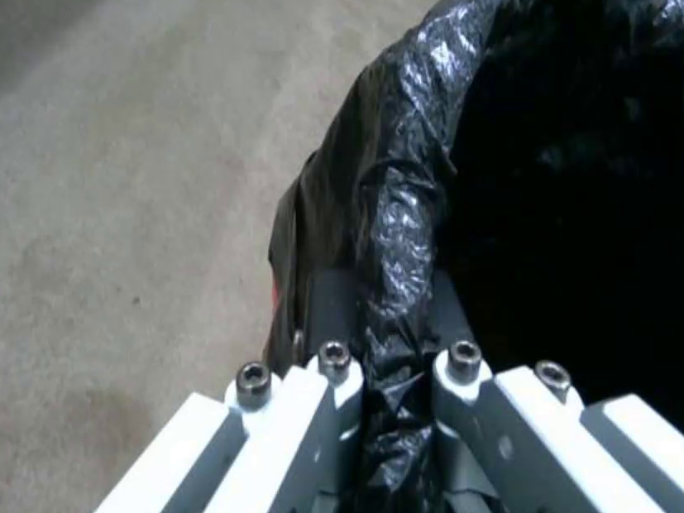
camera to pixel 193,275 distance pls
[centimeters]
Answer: Roughly 49.4 centimeters from the viewpoint.
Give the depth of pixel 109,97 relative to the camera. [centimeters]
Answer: Approximately 56.8 centimeters.
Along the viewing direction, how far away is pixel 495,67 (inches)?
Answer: The depth is 6.1 inches.
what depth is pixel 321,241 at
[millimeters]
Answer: Its depth is about 136 millimeters.
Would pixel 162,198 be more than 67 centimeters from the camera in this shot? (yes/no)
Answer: no
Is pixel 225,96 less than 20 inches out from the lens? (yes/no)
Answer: no
